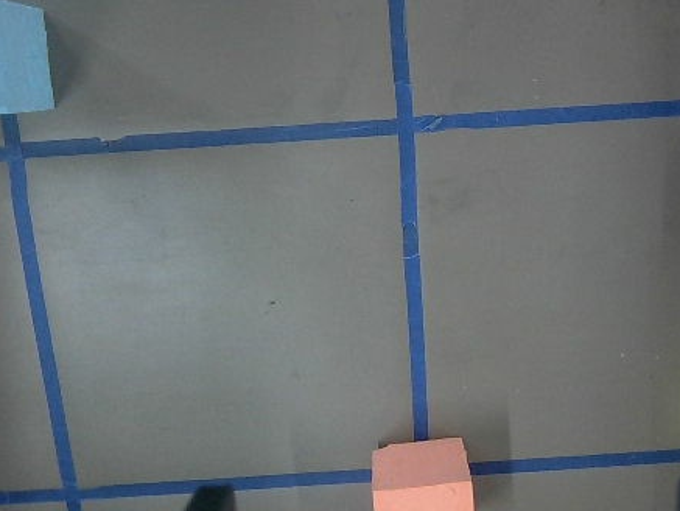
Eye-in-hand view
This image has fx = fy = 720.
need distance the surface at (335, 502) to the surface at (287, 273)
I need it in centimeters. Approx. 16.7 centimeters
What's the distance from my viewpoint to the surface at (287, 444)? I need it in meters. Approx. 0.503 meters
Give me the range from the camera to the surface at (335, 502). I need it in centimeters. Approx. 51.0 centimeters
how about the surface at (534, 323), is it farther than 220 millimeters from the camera Yes
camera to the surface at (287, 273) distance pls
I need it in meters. Approx. 0.474 meters
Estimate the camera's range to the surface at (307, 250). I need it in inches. Approx. 18.5 inches
